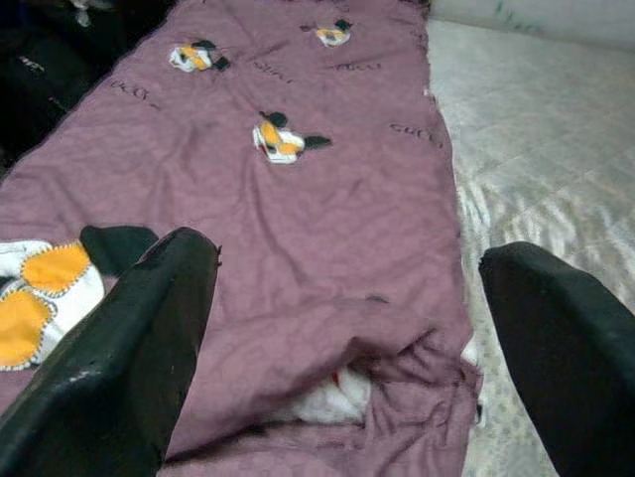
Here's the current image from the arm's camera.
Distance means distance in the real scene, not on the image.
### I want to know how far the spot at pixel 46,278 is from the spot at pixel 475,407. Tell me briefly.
44.0 centimetres

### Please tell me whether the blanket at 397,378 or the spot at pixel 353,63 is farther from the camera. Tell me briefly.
That's the spot at pixel 353,63.

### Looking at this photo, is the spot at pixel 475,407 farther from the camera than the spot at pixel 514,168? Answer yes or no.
No.

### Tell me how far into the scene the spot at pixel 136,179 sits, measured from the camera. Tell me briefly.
Somewhere near 55.5 centimetres.

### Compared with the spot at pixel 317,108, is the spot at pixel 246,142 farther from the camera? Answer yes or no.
No.

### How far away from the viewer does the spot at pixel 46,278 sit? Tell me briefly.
The depth is 42.8 centimetres.

